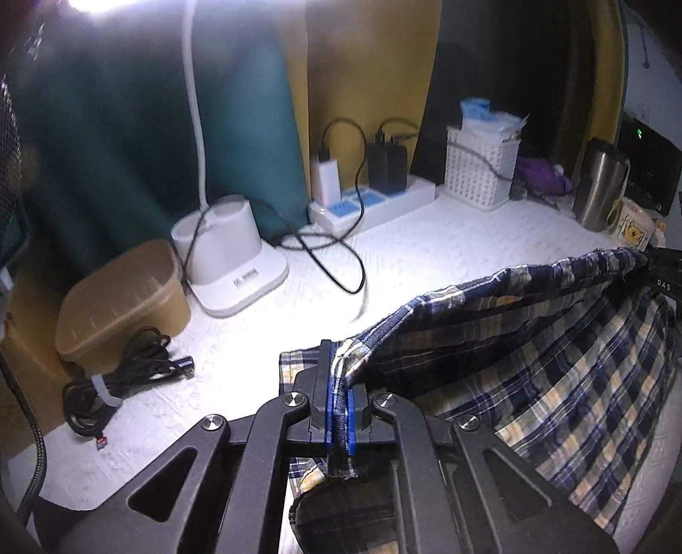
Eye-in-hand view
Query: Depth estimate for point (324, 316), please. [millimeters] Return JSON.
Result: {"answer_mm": 237}
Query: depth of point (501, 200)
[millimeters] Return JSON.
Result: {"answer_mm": 355}
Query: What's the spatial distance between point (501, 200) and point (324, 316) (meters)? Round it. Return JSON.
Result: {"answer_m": 0.34}
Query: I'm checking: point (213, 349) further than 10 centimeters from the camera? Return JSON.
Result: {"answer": true}
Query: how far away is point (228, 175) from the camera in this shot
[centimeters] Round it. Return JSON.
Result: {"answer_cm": 23}
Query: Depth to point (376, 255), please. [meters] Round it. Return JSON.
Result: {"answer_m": 0.29}
